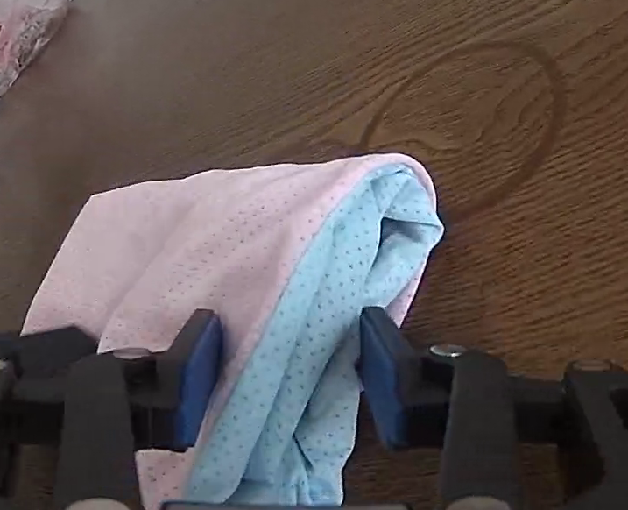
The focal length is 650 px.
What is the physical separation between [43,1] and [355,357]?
2.705 ft

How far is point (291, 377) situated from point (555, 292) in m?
0.067

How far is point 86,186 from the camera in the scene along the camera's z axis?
379 millimetres

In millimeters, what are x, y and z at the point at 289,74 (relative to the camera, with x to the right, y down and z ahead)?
(-11, -84, 297)

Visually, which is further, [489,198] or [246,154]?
[246,154]

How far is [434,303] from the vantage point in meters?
0.171

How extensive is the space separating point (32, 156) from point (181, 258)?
0.407 metres

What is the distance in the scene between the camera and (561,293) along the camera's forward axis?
0.149 meters

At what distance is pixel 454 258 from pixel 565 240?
32 mm

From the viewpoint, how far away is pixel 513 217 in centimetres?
17.1

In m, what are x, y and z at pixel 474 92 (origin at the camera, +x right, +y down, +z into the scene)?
(0.054, -0.053, 0.208)

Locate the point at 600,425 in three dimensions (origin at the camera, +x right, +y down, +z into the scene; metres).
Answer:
(0.035, 0.022, 0.074)

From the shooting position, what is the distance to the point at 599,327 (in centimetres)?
13.8

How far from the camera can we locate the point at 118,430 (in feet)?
0.239

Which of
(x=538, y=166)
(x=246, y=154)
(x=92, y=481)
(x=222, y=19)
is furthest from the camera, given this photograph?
(x=222, y=19)

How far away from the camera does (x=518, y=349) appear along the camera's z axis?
0.149 meters

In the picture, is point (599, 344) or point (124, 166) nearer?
point (599, 344)

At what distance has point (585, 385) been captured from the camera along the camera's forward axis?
0.085m

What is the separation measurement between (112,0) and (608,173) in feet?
2.151

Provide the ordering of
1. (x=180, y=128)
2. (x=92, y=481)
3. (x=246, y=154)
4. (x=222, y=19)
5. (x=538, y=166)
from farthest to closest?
1. (x=222, y=19)
2. (x=180, y=128)
3. (x=246, y=154)
4. (x=538, y=166)
5. (x=92, y=481)

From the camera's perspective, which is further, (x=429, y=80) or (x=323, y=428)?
(x=429, y=80)

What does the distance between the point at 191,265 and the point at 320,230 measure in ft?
0.111

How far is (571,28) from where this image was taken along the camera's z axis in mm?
195
